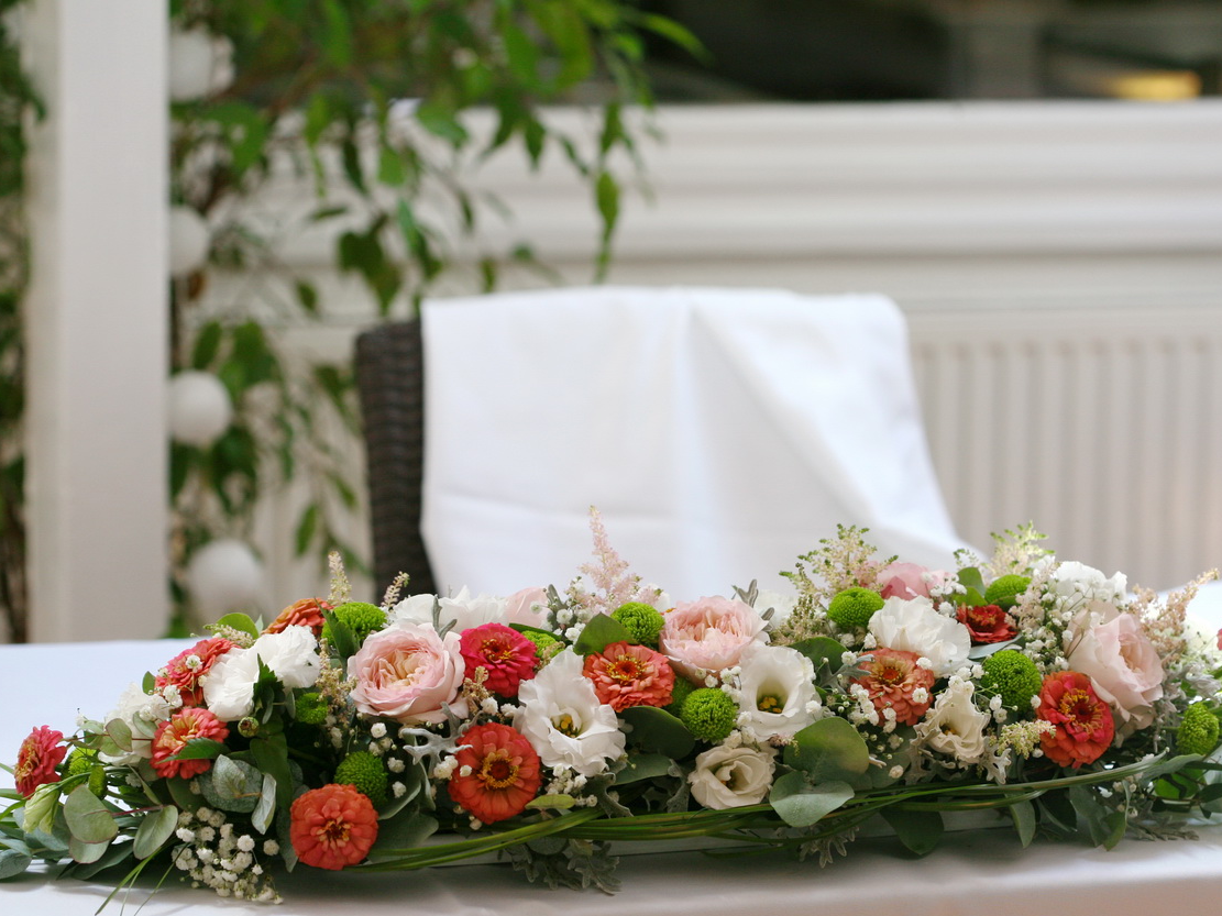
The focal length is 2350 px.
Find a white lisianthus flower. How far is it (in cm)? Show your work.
Position in the image: (568, 719)
Edges: (538, 672), (601, 769)
Apparent size = √((601 - 538)² + (769 - 672)²) = 116 px
Real size ≈ 6.0 cm
Depth = focal length · real size / apparent size = 2350 · 6.0 / 116 = 121.6 cm
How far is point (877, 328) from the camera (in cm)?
242.8
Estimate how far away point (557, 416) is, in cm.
229.2
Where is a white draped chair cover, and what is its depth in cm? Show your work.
Position in the image: (669, 433)
Edges: (426, 438), (922, 433)
Apparent size = √((922 - 426)² + (438 - 433)²) = 496 px
Real size ≈ 48.9 cm
Depth = focal length · real size / apparent size = 2350 · 48.9 / 496 = 231.7 cm
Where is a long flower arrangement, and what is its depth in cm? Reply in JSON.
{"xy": [686, 721], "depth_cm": 123.1}
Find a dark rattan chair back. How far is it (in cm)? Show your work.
Position in the image: (393, 449)
Edges: (389, 327), (411, 592)
Apparent size = √((411 - 389)² + (592 - 327)²) = 266 px
Real size ≈ 25.5 cm
Depth = focal length · real size / apparent size = 2350 · 25.5 / 266 = 225.3 cm
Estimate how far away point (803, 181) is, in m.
3.27
